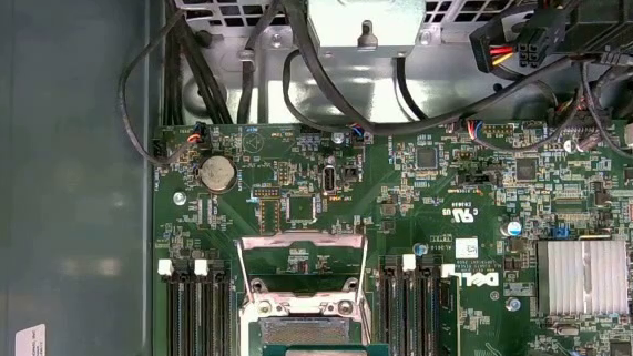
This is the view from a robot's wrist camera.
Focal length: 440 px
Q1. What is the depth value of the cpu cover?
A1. I'd estimate 25.0 cm.

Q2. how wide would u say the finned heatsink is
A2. I'd estimate 4.6 cm.

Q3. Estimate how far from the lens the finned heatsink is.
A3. Depth: 24.2 cm.

